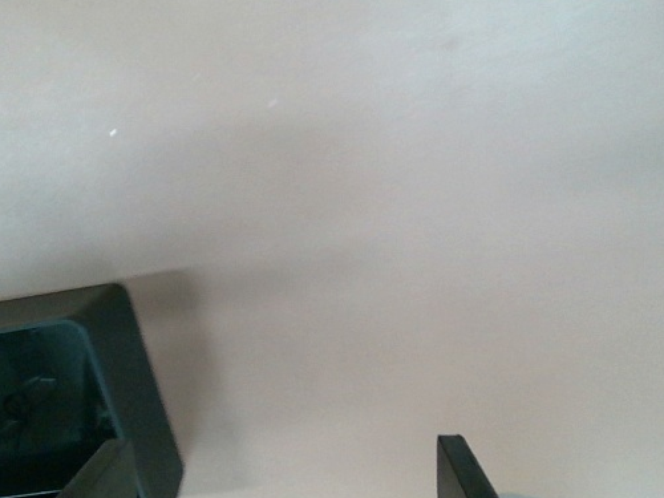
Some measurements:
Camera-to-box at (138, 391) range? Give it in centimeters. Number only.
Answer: 44.2
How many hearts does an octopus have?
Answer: Three hearts
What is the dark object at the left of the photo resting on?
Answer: A plain, pale surface
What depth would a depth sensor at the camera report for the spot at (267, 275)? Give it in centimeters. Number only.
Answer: 46.6
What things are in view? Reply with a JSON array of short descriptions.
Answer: ["black box-like object", "gripper fingers", "pale surface"]
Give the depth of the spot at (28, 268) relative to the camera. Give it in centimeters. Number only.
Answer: 46.6
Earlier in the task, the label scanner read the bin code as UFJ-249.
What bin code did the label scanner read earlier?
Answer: The label scanner read the bin code as UFJ-249.
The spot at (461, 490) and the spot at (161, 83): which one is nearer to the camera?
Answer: spot at (461, 490)
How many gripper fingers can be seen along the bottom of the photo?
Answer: Two
